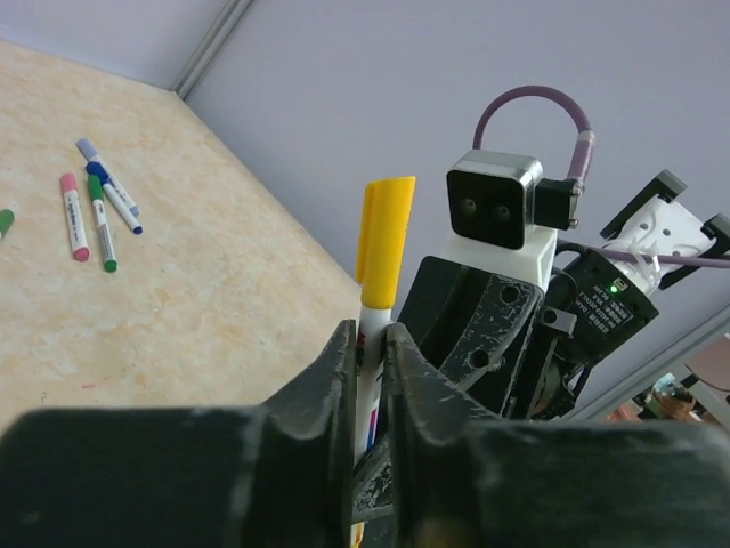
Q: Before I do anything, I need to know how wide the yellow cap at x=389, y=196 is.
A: A grasp on the yellow cap at x=389, y=196 requires a jaw opening of about 1.4 cm.
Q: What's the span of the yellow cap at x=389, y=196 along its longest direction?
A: The estimated length of the yellow cap at x=389, y=196 is 3.8 cm.
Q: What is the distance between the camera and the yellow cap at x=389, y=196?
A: Measured from the camera, the yellow cap at x=389, y=196 is 12.6 cm away.
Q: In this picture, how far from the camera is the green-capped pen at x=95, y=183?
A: The camera sees the green-capped pen at x=95, y=183 at a depth of 48.3 cm.
